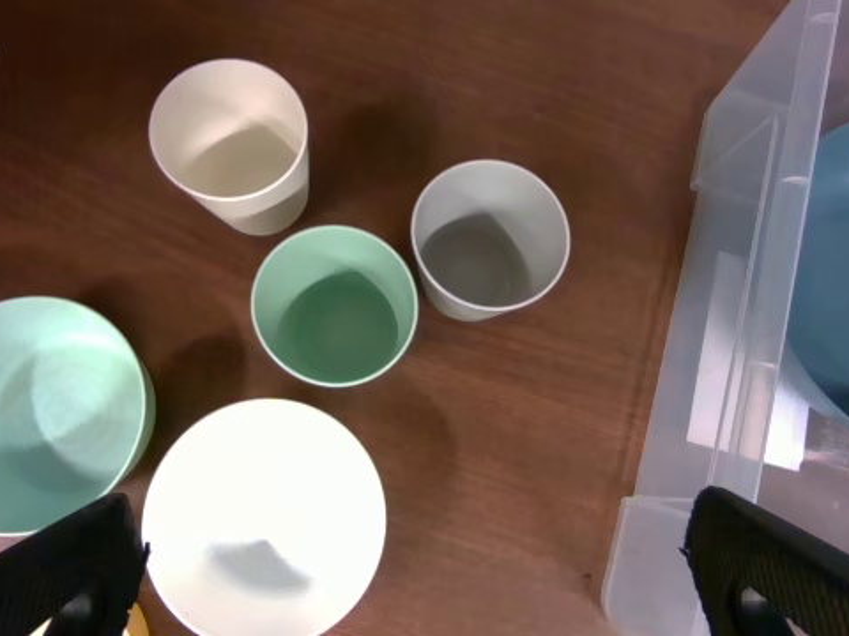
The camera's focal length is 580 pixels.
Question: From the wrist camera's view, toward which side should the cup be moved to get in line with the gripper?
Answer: Right

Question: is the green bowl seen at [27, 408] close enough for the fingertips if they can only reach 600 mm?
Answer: Yes

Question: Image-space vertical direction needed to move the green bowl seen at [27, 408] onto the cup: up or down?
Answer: Up

